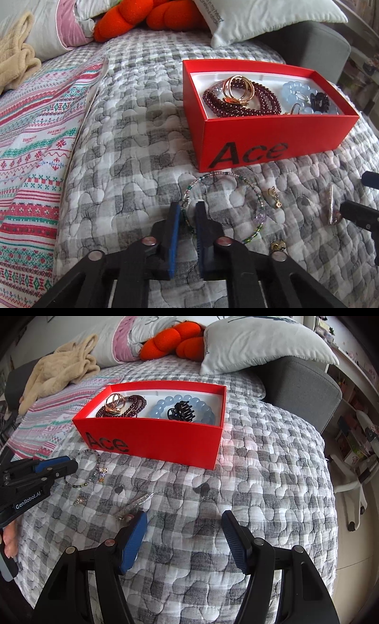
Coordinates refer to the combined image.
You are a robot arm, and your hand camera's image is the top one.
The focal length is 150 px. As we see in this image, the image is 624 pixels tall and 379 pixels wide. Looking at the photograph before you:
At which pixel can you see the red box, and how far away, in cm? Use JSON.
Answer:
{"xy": [267, 142], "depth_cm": 12.6}

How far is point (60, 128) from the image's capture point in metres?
0.23

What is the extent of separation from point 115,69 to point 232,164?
31.3cm

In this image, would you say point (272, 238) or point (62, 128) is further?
point (62, 128)

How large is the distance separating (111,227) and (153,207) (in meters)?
0.04

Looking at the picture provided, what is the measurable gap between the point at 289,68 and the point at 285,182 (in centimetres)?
13.9

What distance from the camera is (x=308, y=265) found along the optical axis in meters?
0.09

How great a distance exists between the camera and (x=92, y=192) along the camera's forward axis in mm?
132

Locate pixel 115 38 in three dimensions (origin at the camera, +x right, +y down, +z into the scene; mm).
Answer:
(-273, -442, 481)

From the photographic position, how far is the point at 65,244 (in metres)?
0.11

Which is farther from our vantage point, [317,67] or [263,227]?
[317,67]

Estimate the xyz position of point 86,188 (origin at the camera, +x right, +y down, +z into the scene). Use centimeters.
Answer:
(-9.2, 2.6, 13.5)

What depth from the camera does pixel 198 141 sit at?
0.13 metres

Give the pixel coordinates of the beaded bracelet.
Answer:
[256, 201]

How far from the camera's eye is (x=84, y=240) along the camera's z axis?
10.7cm

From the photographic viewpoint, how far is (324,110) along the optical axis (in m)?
0.14

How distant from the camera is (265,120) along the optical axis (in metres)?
0.10

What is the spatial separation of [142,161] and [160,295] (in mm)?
109

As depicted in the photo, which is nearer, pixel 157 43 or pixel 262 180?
pixel 262 180
